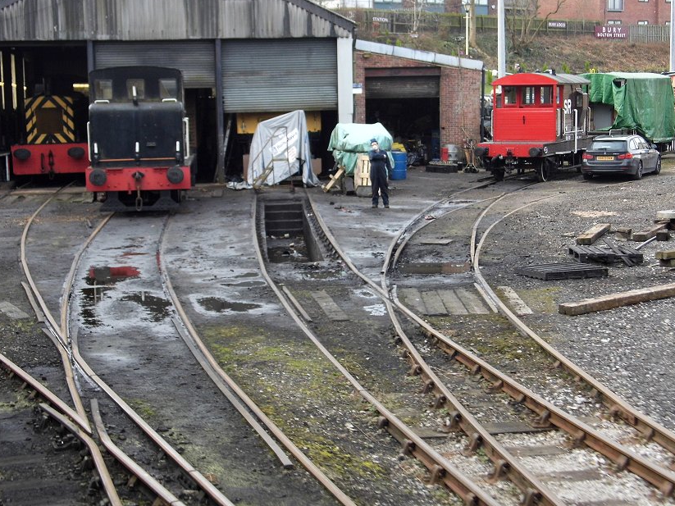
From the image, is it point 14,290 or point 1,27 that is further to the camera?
point 1,27

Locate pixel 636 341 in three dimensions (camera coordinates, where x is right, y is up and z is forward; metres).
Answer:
(3.37, -1.00, 10.68)

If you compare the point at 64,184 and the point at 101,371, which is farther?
the point at 64,184

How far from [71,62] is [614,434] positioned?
92.5ft

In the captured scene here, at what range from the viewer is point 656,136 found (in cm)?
3552

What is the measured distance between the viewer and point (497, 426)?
27.2 ft

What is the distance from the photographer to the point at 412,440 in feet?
25.5

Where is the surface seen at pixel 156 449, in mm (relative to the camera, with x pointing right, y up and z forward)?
(-1465, -1591, 7631)

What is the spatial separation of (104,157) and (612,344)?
13818mm

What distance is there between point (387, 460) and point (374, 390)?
1.83 metres

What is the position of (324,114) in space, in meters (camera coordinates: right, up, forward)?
(-0.43, 4.55, 31.02)

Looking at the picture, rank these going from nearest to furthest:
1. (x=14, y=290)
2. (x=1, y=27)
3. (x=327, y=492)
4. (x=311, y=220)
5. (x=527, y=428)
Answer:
(x=327, y=492)
(x=527, y=428)
(x=14, y=290)
(x=311, y=220)
(x=1, y=27)

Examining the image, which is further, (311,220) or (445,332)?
(311,220)

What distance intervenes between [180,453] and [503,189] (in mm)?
21259

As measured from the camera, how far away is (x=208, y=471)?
23.7 feet

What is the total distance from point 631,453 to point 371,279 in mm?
7795

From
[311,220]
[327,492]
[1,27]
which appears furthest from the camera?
[1,27]

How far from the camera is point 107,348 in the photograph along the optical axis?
429 inches

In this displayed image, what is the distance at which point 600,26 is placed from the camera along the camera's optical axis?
64.0m

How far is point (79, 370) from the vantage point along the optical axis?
9864 mm

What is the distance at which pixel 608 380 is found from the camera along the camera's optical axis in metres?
9.28

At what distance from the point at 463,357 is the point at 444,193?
16549mm

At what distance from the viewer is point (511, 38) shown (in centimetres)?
5851
